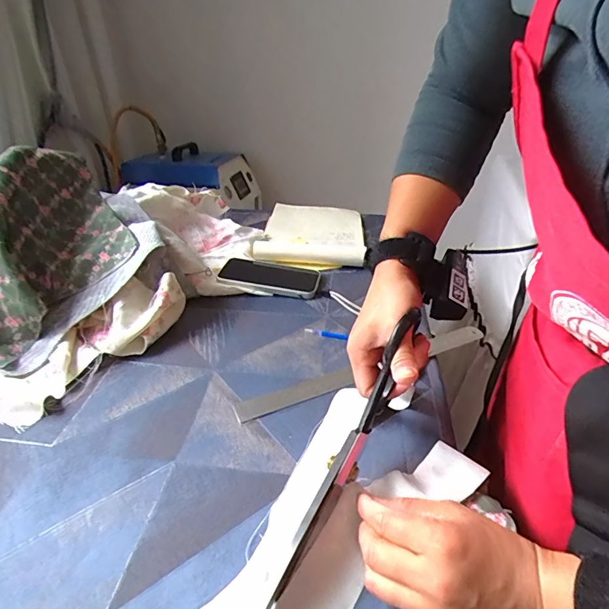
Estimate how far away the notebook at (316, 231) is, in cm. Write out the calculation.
Edges: (253, 243), (365, 252)
Real size parallel to the image plane ≈ 21.6 cm
Size in pixels = √((365 - 253)² + (252 - 243)²) = 112 px
Focal length ≈ 420 px
Distance = focal length × real size / size in pixels = 420 × 21.6 / 112 = 81.0 cm
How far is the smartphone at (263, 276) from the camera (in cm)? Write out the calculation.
Edges: (220, 270), (319, 287)
Real size parallel to the image plane ≈ 15.7 cm
Size in pixels = √((319 - 220)² + (287 - 270)²) = 100 px
Distance = focal length × real size / size in pixels = 420 × 15.7 / 100 = 65.9 cm
